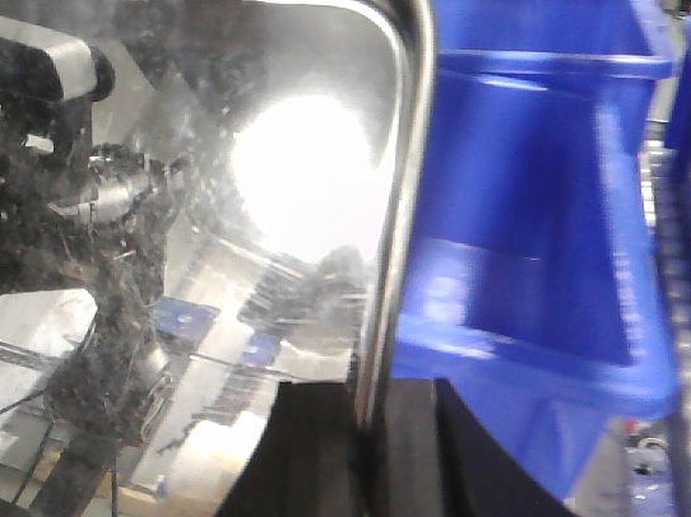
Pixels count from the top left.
Q1. How far away does the silver tray at (202, 158) sit from the point where this was shot? Answer in centimeters.
A1. about 17.4 centimetres

Q2. What distance is there between the silver tray at (202, 158) and the surface at (58, 136)? Answer in centimeters.
A2. about 4.8 centimetres

Q3. How far into the scene is the surface at (231, 33), counting from the camera? Answer in centimeters.
A3. about 17.3 centimetres

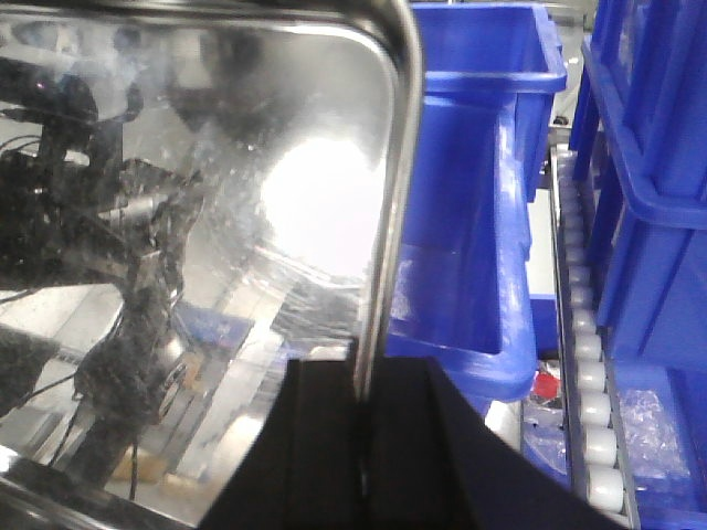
Q4. How far away does the roller track at (586, 366) sit from the point where this was shot? Answer in centimeters.
A4. about 49.6 centimetres

Q5. What distance is there between the blue bin at (464, 221) and the roller track at (586, 366)? Answer in centimeters.
A5. about 21.3 centimetres

Q6. How far into the scene is the surface at (663, 287), counting from the camera? Answer in centimeters.
A6. about 43.4 centimetres

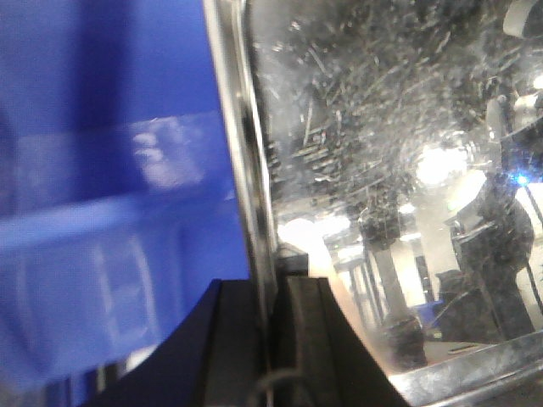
Q7. How far away does the silver tray at (382, 127) sit from the point where this was shot? Answer in centimeters.
A7. about 14.5 centimetres

Q8. What distance is there between the silver tray at (382, 127) and the surface at (232, 199)? Answer in centimeters.
A8. about 8.9 centimetres

Q9. How far into the scene is the surface at (268, 365), counting from the camera? Answer in centimeters.
A9. about 8.6 centimetres

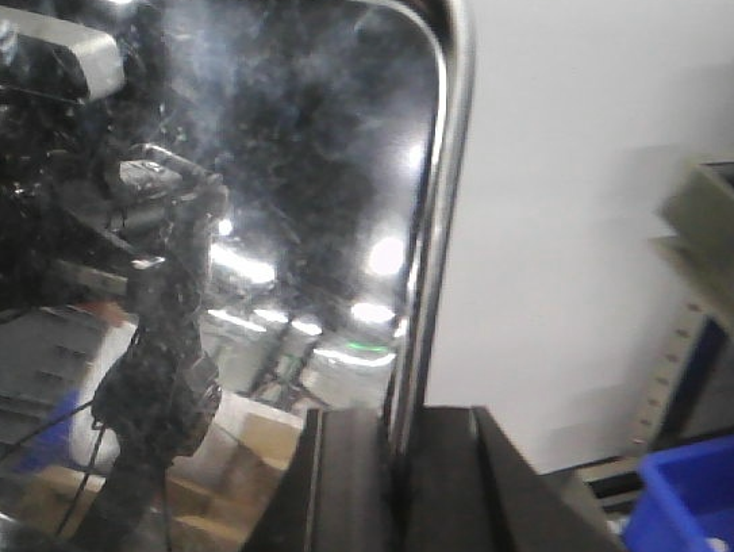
Q10. How far away does the tray at (226, 240) sit from the point where this was shot? Answer in centimeters.
A10. about 16.2 centimetres

Q11. What distance is there between the surface at (306, 441) and the tray at (226, 240)? Answer in centimeters.
A11. about 7.2 centimetres

Q12. How far into the scene is the surface at (89, 545), counting from the camera? Answer in centimeters.
A12. about 18.9 centimetres

